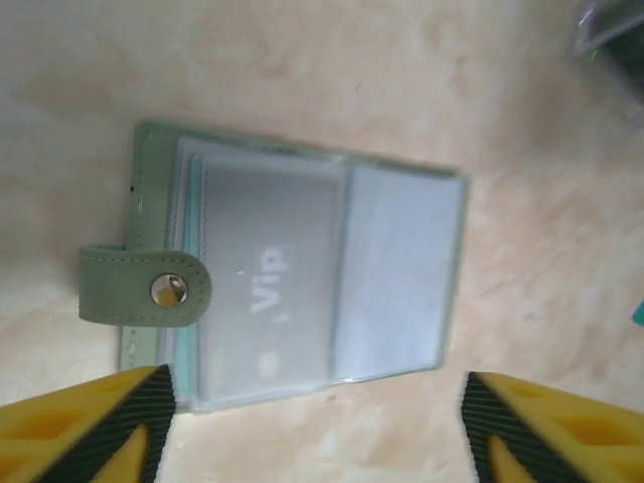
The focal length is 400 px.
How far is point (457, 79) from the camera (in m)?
0.20
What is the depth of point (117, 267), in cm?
11.3
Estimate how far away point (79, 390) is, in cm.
7.7
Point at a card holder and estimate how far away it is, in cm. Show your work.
Pixel: (323, 252)
Edge pixels: (248, 403), (287, 144)
Size in the image = √((287 − 248)² + (403 − 144)²) = 262 px
Actual size ≈ 10.7 cm
Depth = focal length × actual size / size in the image = 400 × 10.7 / 262 = 16.3 cm
